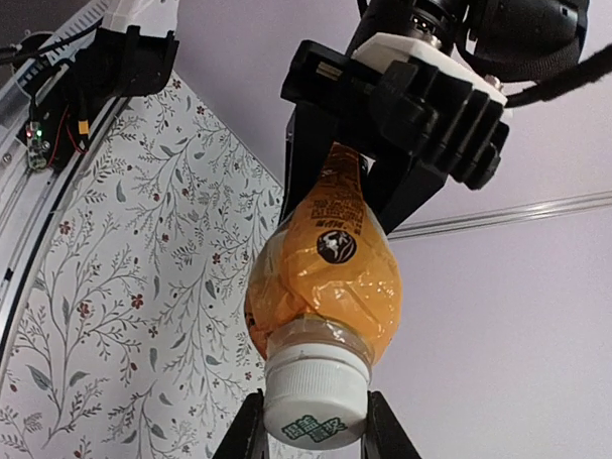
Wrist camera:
1. delta depth the surface at [259, 239] vs the surface at [214, 383]? Answer in a sentence.
The depth gap between the surface at [214, 383] and the farther surface at [259, 239] is 17 cm.
2. How much depth separates the surface at [432, 174] from the surface at [404, 310]? Answer in a sentence.
The front-to-back separation from the surface at [432, 174] back to the surface at [404, 310] is 67 cm.
3. Between the floral-patterned worktop at [106, 295] and the surface at [441, 59], what's closest to the camera? Answer in a sentence.
For the floral-patterned worktop at [106, 295] versus the surface at [441, 59], closer to the camera is the surface at [441, 59].
4. Would the surface at [499, 438] be farther from the viewpoint than the surface at [457, 268]?
no
5. What's the as-the-crow-flies distance from the surface at [214, 383] to the surface at [457, 268]? Answer in a sentence.
A string stretched from the surface at [214, 383] to the surface at [457, 268] would measure 64 cm.
